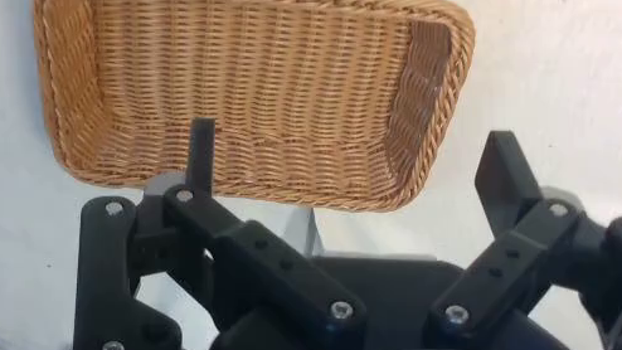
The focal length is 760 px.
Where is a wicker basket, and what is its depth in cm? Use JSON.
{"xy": [329, 81], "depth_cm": 60.0}
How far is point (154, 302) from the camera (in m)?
0.813
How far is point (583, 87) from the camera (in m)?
0.606
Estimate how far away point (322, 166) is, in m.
0.633
